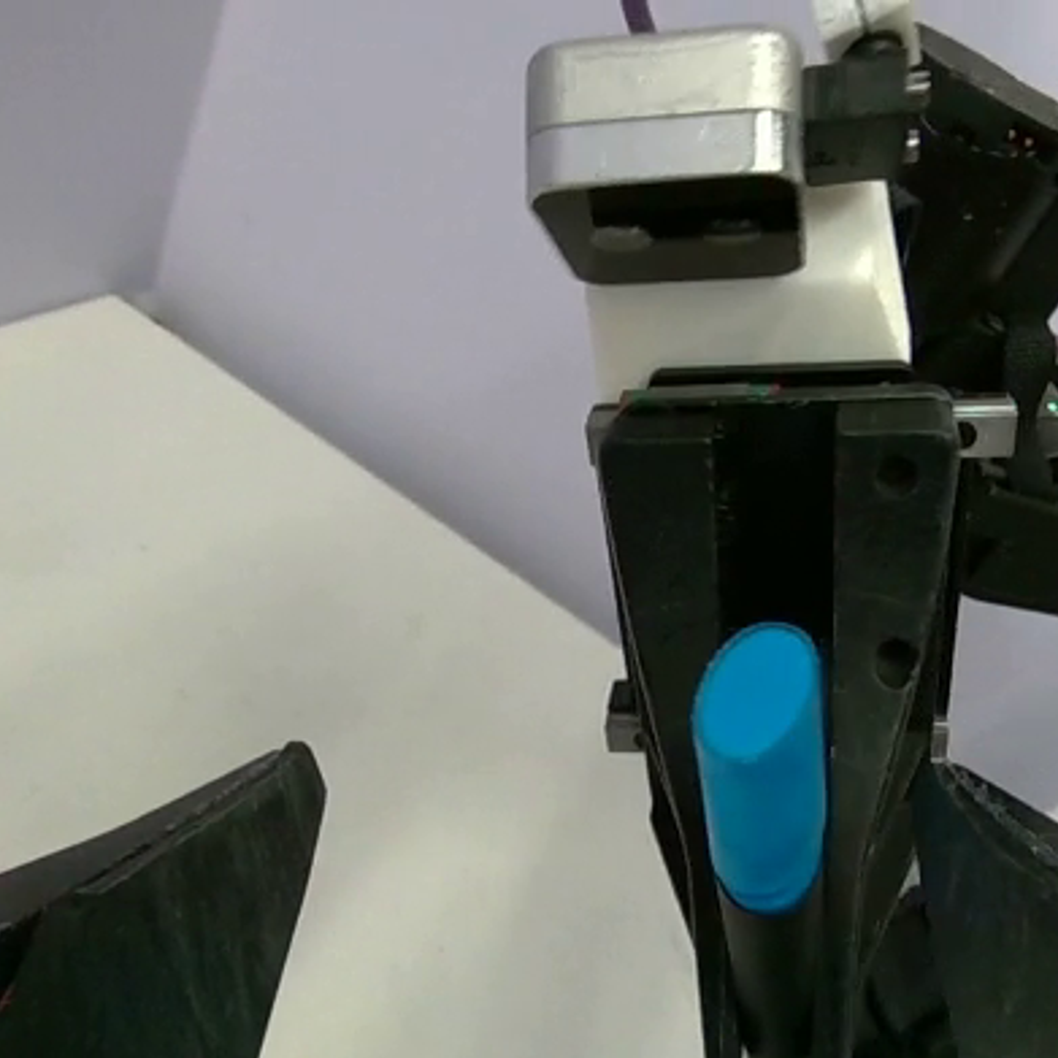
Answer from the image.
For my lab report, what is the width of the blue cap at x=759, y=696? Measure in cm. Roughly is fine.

2 centimetres.

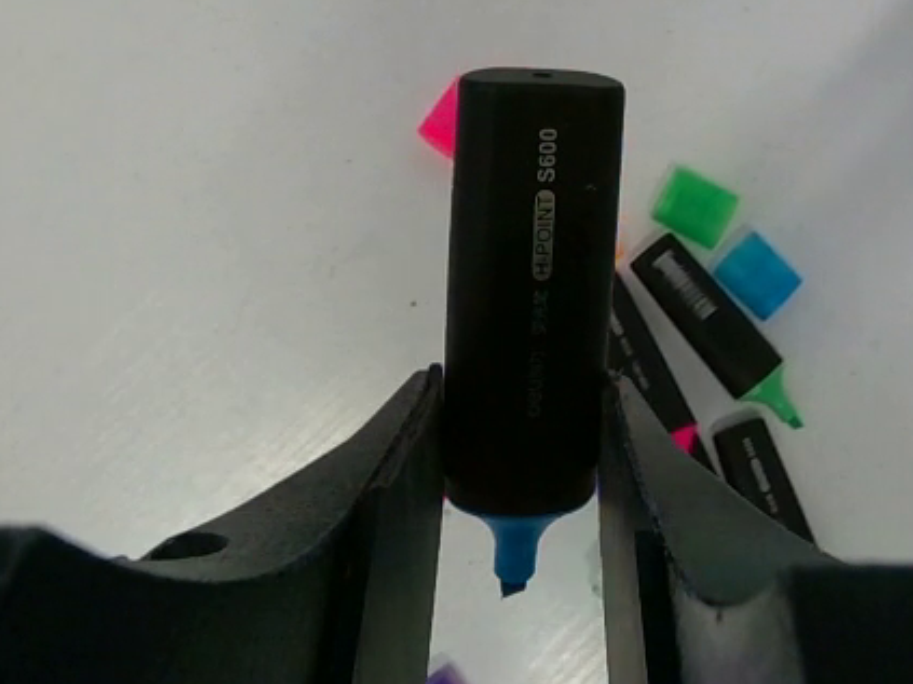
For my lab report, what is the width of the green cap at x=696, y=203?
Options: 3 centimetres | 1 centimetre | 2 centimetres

3 centimetres

